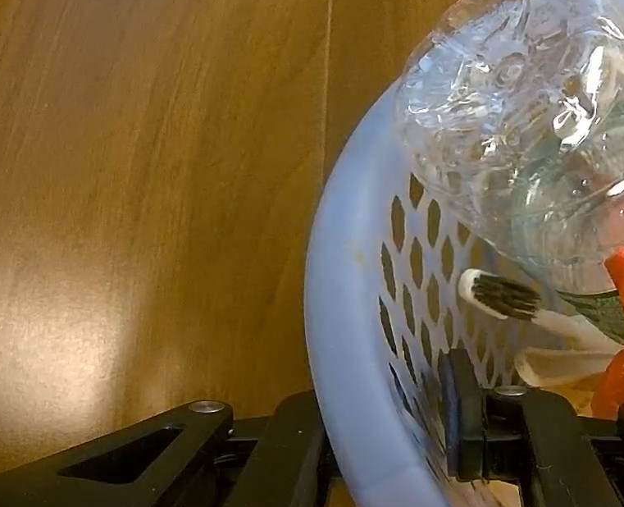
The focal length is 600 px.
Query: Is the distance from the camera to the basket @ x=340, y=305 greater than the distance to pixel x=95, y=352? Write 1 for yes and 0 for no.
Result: 0
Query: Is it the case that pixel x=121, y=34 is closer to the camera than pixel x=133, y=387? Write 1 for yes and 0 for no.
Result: 0
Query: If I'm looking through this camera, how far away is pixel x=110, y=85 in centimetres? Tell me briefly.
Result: The depth of pixel x=110, y=85 is 22.4 cm.
